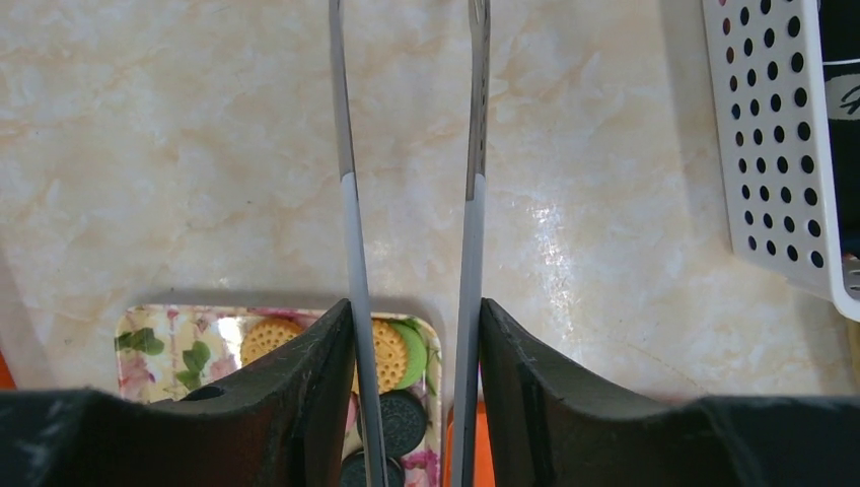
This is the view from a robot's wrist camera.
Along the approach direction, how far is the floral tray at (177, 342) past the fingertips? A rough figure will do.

0.06 metres.

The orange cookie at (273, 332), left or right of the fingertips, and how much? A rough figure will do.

Left 0.10 metres.

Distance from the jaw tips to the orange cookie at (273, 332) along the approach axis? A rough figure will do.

0.06 metres.

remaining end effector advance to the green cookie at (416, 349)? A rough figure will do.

0.05 metres.

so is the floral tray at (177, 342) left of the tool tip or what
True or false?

True.

